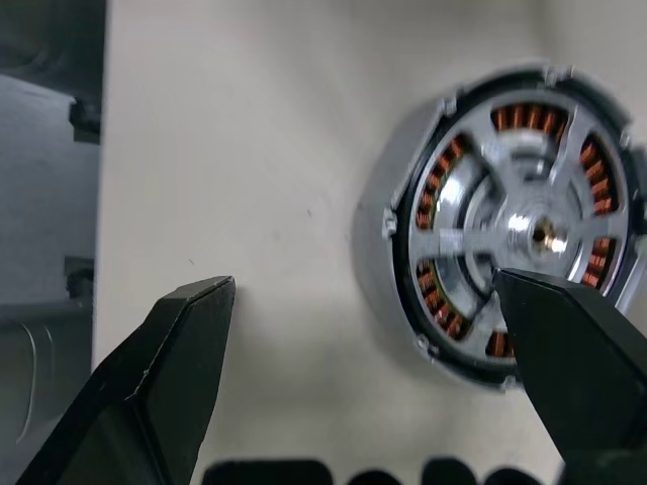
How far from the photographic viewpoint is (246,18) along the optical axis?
11.1 cm

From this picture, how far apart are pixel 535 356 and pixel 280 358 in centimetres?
6.6

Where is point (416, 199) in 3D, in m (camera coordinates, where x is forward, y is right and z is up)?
(0.100, 0.024, 0.011)

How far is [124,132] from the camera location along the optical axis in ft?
0.34

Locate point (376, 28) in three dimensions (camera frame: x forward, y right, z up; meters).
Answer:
(0.121, 0.017, 0.066)

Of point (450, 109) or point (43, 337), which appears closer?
point (450, 109)

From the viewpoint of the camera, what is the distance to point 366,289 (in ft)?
0.41

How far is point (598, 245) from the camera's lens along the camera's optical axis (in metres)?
0.12

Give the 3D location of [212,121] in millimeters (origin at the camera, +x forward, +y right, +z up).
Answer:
(111, -31, 35)

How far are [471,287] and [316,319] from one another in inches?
1.79

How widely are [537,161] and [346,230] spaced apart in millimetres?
57

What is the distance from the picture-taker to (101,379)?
60 mm

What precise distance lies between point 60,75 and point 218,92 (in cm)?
23.4

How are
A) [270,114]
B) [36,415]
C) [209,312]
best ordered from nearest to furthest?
[209,312] → [270,114] → [36,415]

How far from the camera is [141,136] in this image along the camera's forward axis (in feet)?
0.35

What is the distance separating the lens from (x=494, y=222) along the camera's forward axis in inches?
4.26

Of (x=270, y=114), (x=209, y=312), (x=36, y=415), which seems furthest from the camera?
(x=36, y=415)

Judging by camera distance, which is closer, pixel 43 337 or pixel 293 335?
pixel 293 335

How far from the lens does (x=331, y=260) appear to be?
12.0cm

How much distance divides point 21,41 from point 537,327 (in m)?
0.31

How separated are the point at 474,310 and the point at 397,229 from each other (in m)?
0.03

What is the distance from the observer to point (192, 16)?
107 millimetres

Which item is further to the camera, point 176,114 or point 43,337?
point 43,337
